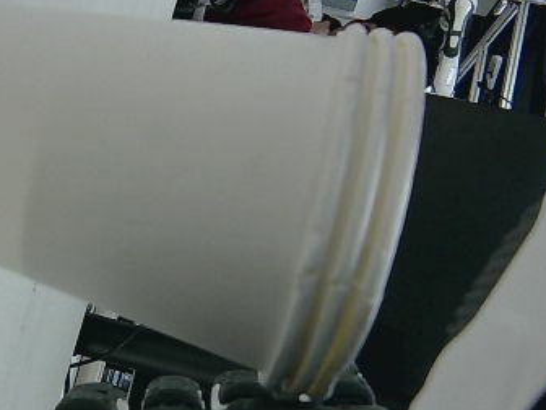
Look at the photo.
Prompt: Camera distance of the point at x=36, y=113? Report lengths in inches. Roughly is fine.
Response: 5in

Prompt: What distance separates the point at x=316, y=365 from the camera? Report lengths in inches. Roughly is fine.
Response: 5in

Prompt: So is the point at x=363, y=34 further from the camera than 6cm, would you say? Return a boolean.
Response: true

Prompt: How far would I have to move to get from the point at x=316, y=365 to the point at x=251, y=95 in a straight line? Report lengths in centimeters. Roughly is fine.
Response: 5cm

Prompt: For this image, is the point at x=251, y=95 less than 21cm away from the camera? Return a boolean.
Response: true

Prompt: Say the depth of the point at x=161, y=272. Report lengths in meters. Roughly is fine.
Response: 0.13m

